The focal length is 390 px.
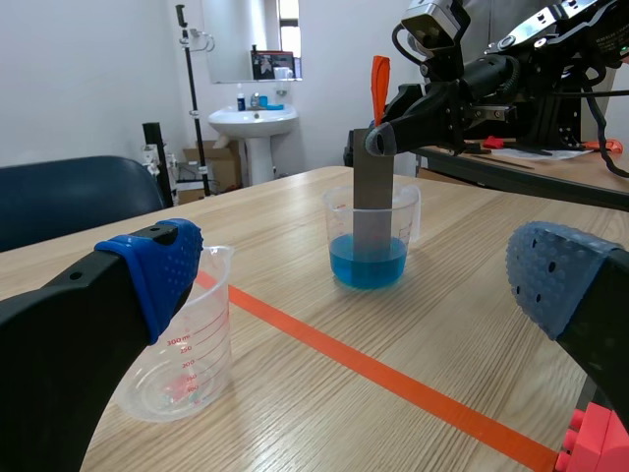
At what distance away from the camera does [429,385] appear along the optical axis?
0.261 m

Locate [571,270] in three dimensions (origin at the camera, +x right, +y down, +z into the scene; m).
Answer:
(0.054, 0.006, 0.082)

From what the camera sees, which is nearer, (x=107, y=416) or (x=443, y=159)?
(x=107, y=416)

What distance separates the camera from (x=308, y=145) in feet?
8.122

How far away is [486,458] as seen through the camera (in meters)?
0.209

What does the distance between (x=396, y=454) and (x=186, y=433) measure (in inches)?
4.83

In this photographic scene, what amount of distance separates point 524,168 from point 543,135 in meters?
0.316

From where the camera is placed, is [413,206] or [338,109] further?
[338,109]

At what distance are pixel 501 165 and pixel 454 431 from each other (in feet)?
2.673

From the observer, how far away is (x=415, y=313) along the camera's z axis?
0.344 meters

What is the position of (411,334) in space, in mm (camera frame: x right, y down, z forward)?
(76, 75, 315)

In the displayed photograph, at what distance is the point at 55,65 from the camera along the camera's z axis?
1945 millimetres

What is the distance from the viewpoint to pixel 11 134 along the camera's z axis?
1.884 metres

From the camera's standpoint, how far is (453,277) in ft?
1.328

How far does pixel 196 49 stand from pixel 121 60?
46.6 centimetres

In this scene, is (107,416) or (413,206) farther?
(413,206)

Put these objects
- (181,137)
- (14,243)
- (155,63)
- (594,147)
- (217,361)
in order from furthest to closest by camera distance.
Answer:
(181,137) → (155,63) → (594,147) → (14,243) → (217,361)

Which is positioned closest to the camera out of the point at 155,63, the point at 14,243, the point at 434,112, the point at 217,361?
the point at 217,361

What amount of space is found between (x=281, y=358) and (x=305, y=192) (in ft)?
1.563

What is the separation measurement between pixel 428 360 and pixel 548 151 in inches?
39.78

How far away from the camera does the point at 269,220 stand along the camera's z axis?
58.1cm

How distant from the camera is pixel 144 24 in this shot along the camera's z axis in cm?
221.7

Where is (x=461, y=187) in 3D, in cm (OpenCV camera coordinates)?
(27.7, -10.8, 74.4)
